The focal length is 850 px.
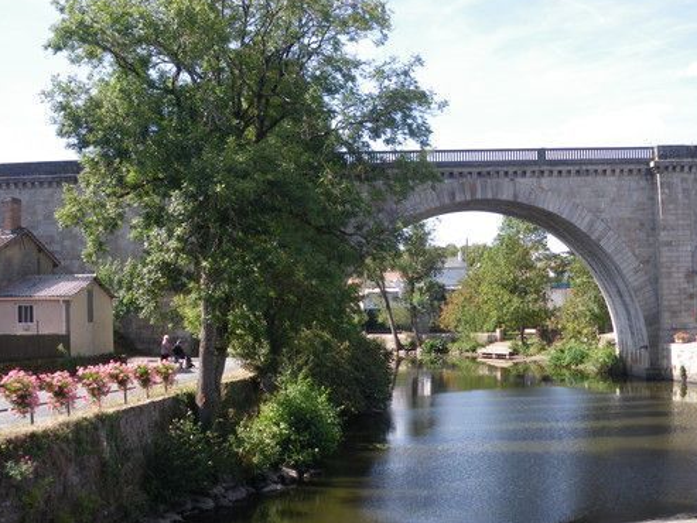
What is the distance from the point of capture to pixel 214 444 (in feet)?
58.1

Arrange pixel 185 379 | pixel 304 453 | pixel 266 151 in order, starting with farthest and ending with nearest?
pixel 185 379
pixel 304 453
pixel 266 151

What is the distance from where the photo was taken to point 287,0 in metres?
18.4

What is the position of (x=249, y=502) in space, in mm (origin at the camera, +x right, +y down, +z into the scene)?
(-1978, 4819, 16989)

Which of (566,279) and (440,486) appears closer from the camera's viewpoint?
(440,486)

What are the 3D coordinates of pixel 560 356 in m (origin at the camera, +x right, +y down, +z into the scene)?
(12.44, 5.60, 50.11)

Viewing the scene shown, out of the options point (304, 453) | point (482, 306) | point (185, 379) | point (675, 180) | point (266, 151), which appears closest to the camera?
point (266, 151)

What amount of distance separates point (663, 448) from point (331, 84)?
12.5 m

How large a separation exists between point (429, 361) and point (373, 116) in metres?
40.3

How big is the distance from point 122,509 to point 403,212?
25.2 metres

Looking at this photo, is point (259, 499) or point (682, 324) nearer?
point (259, 499)

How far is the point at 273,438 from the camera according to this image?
1927 cm

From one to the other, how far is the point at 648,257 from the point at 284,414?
2477cm

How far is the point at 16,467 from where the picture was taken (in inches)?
415

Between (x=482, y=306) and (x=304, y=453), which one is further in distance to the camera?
(x=482, y=306)

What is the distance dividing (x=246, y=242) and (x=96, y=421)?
17.2 feet

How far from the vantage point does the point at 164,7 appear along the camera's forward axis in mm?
17755

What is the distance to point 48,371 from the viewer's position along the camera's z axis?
915 inches

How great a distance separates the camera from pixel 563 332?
56.2 metres

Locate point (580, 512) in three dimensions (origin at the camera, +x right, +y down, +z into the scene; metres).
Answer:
(4.28, 4.64, 15.74)

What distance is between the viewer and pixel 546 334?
6116 centimetres

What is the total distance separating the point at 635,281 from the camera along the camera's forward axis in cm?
3904

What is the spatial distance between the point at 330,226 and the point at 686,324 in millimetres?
25522
